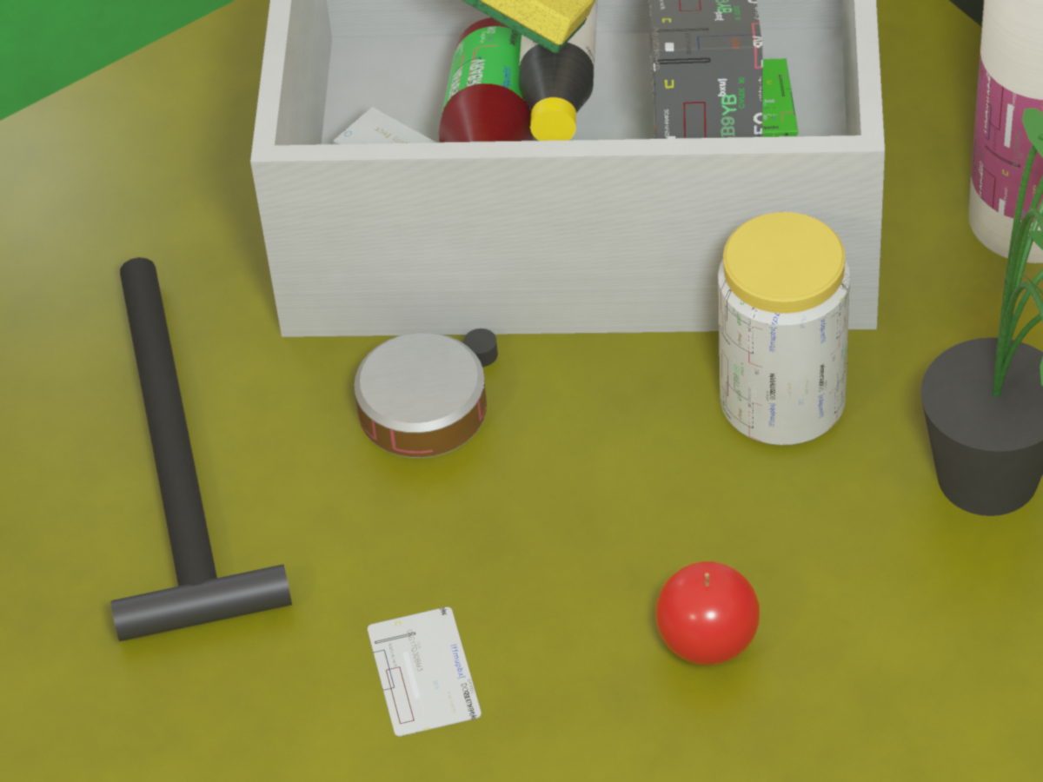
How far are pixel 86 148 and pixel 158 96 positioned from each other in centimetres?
6.9

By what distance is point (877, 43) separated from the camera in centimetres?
202.1

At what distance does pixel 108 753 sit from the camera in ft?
6.255

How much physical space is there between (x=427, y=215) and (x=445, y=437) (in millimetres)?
144

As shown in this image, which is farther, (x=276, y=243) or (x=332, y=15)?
(x=332, y=15)

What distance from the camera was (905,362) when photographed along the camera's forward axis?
2.069 metres

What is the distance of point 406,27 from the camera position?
2284 millimetres

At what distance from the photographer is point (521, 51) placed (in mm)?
2122

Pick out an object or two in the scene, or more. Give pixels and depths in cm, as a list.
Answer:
- cap (482, 345): 208.1 cm
- box (706, 69): 203.7 cm

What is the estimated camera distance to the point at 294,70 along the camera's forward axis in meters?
2.090

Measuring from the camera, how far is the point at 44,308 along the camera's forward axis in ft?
7.036

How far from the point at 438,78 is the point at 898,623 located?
1.883 ft

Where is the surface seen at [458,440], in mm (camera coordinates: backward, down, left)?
(-2034, 32, 41)

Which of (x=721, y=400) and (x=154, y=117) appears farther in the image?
(x=154, y=117)

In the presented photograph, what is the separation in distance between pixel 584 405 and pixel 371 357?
14.4cm

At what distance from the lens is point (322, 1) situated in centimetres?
223.9

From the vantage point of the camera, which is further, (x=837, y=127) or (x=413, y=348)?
(x=837, y=127)

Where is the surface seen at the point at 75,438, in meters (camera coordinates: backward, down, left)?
(-2.068, 0.031, 0.295)
